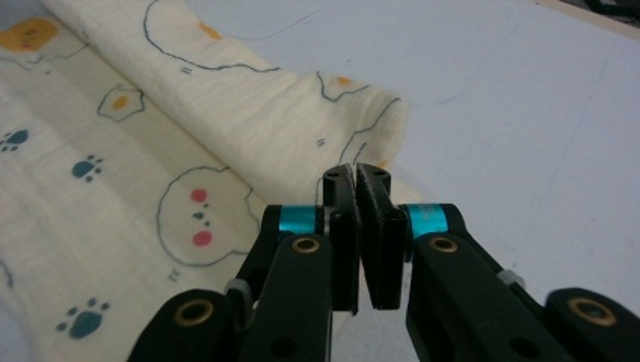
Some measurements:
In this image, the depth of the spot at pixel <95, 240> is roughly 14.4 centimetres.
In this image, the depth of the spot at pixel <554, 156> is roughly 18.2 centimetres.
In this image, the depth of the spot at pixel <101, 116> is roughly 18.6 centimetres.
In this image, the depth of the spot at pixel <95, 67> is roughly 21.1 centimetres.
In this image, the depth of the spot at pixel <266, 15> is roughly 25.3 centimetres.
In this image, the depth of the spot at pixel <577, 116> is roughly 20.1 centimetres.
